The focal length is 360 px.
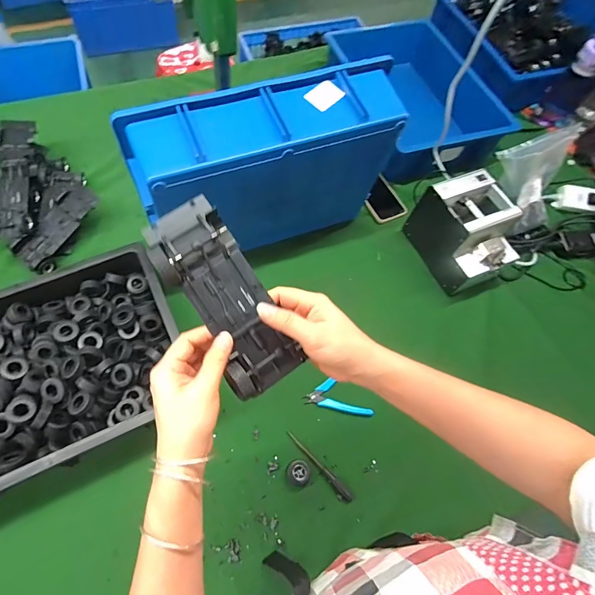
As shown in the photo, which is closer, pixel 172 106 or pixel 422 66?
pixel 172 106

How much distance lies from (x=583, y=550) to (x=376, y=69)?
25.44 inches

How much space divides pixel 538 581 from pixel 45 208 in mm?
900

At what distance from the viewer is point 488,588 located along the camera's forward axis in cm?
23.0

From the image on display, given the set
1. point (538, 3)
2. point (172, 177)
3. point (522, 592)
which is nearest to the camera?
point (522, 592)

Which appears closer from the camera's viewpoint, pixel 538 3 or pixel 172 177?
pixel 172 177

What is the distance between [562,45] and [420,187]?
665mm

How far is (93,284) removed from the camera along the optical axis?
1.997ft

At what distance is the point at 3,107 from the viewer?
834 millimetres

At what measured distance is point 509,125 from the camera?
0.89 metres

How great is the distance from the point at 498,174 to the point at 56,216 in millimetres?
913

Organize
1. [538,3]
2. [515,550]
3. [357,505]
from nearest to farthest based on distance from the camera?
[515,550] → [357,505] → [538,3]

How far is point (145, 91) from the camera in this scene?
95.3 cm

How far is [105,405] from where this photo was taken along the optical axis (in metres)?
0.53

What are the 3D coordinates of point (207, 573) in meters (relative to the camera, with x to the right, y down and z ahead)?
(-0.134, 0.398, 0.506)

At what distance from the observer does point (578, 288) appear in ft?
2.79

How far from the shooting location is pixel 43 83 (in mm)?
1250

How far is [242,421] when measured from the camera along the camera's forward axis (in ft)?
2.00

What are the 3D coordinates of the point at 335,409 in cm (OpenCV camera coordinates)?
(6.1, 19.4, 63.3)

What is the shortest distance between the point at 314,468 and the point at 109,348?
40.0 centimetres

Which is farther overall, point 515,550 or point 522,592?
point 515,550

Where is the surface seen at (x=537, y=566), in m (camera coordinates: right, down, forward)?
(0.142, 0.162, 0.233)

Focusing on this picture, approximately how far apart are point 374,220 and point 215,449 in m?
0.59
